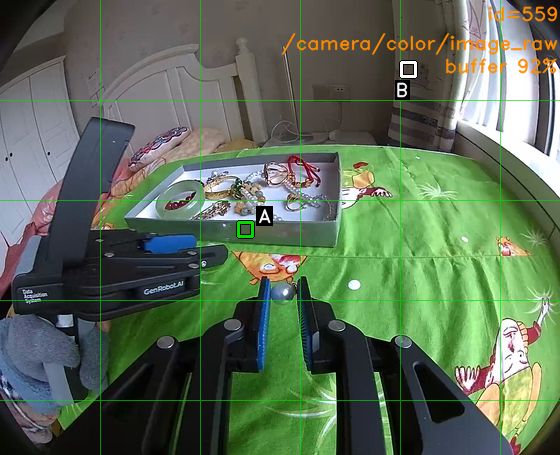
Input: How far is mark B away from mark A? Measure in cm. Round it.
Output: 76
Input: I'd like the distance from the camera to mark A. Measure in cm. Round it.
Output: 21
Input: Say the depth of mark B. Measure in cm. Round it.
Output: 47
